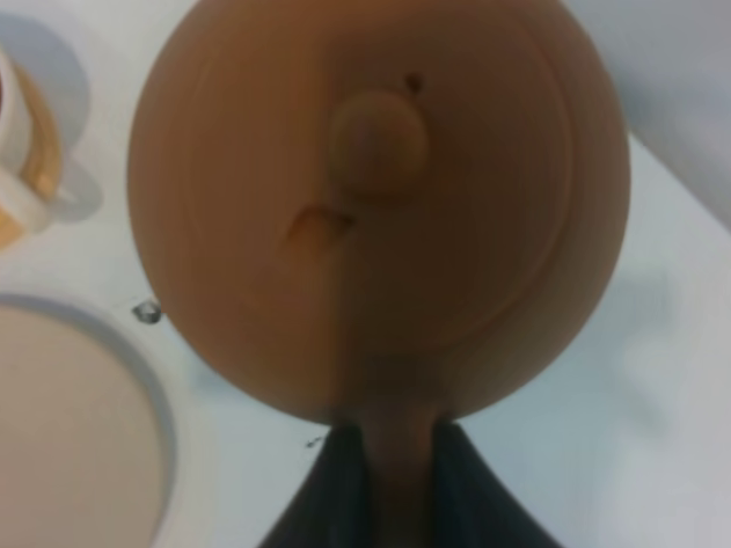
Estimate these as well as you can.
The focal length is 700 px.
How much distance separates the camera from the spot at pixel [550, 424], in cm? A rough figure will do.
~28 cm
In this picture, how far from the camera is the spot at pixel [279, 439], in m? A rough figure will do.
~0.25 m
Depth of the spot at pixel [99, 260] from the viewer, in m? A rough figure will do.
~0.23 m
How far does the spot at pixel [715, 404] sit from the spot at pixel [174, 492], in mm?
~221 mm
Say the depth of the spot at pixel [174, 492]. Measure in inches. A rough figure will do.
~9 in
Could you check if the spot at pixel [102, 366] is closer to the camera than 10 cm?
no
